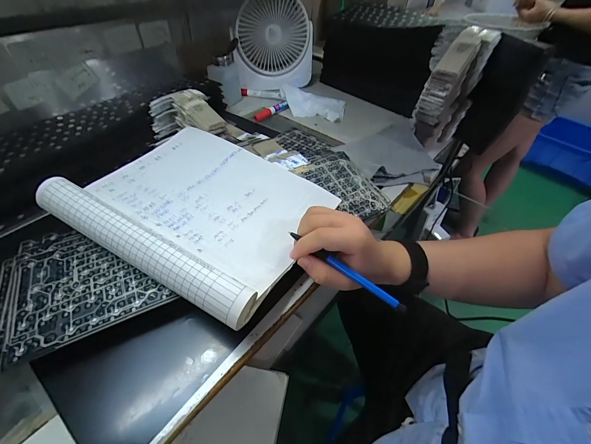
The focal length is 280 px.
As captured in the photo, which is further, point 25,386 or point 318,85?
point 318,85

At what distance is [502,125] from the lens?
0.594 metres

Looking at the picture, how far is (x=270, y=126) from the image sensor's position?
0.593 metres

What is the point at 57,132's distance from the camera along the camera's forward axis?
44.9 centimetres

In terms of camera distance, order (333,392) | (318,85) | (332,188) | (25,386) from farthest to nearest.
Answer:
(333,392)
(318,85)
(332,188)
(25,386)

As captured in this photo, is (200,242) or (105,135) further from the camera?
(105,135)

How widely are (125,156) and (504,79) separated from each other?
2.279 feet

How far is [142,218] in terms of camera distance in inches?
13.12

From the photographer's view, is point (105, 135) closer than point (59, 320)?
No

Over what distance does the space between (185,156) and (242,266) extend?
229 mm

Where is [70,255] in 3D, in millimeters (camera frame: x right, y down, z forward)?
(-254, 38, 313)

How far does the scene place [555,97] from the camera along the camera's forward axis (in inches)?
39.08

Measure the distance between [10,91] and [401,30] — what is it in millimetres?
706

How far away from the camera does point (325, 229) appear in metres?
0.279

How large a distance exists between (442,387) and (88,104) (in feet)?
2.433

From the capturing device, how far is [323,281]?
11.23 inches

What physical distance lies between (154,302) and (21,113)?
436 mm

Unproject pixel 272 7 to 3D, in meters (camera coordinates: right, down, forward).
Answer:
(-0.046, -0.437, 0.568)

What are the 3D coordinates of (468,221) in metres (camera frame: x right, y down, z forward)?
(0.960, -0.001, 1.548)

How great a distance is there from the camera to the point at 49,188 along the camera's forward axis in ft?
1.054

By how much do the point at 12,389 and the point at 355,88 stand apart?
77.9cm

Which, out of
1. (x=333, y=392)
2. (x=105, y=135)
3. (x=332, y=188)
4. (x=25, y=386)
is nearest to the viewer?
(x=25, y=386)

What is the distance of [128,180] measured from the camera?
1.261 ft
